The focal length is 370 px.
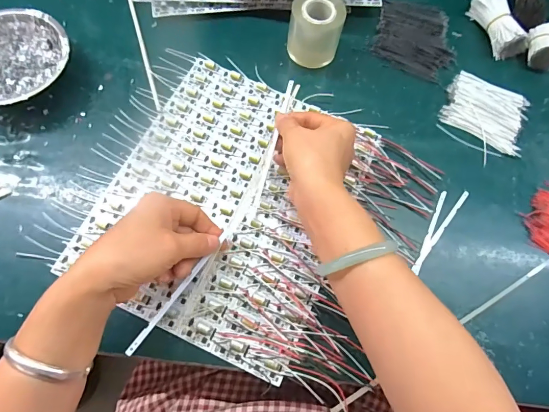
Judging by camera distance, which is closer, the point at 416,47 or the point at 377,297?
the point at 377,297

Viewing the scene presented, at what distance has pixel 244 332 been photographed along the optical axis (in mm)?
355

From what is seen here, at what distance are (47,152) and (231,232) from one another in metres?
0.223

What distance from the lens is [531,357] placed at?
0.359 metres

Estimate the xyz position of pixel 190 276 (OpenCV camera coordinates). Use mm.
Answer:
(-76, 64, 342)

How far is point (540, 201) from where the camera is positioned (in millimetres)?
413

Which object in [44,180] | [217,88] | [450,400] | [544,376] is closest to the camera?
[450,400]

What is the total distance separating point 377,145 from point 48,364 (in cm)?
36.8

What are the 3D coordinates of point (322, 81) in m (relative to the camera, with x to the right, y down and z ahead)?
(0.061, -0.156, 0.466)

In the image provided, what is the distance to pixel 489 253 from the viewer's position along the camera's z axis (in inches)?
15.65

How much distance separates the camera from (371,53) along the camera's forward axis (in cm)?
48.1

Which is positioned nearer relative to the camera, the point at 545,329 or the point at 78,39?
the point at 545,329

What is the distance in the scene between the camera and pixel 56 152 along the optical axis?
41.3 cm

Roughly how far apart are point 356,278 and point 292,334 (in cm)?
10.9

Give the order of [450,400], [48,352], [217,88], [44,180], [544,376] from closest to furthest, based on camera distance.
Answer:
[450,400], [48,352], [544,376], [44,180], [217,88]

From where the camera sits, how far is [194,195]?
396 millimetres

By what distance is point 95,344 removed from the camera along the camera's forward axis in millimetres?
298

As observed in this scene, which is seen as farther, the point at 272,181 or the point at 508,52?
the point at 508,52

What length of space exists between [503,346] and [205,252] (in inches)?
11.80

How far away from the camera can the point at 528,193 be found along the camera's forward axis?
424mm

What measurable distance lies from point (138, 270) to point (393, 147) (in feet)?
1.008

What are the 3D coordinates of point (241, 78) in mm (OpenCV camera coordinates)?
(-40, -156, 454)
